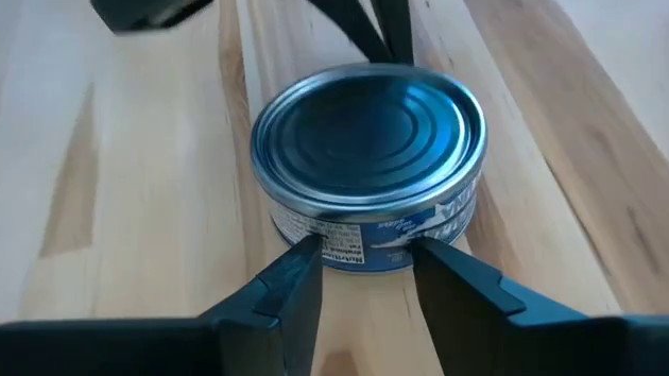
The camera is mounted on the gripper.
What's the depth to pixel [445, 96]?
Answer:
roughly 0.13 m
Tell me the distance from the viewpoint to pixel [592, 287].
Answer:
roughly 0.13 m
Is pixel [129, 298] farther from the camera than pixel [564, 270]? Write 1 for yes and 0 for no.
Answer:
1
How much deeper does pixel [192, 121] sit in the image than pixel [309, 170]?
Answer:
roughly 0.08 m
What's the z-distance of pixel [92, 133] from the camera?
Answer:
roughly 0.21 m
